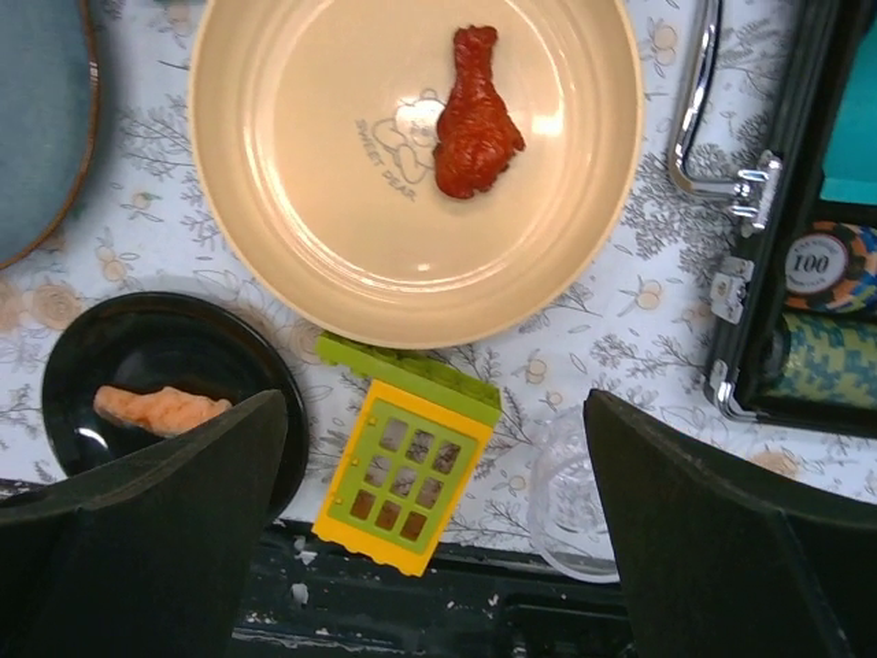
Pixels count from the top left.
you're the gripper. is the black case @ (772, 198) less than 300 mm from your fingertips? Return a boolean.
True
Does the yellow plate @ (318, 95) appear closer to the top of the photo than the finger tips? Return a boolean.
True.
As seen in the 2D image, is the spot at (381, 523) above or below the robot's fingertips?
The spot at (381, 523) appears below the robot's fingertips in the 2D image.
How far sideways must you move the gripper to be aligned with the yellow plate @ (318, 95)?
Around 56 mm to the left.
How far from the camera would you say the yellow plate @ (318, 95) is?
The camera is 252 mm from the yellow plate @ (318, 95).
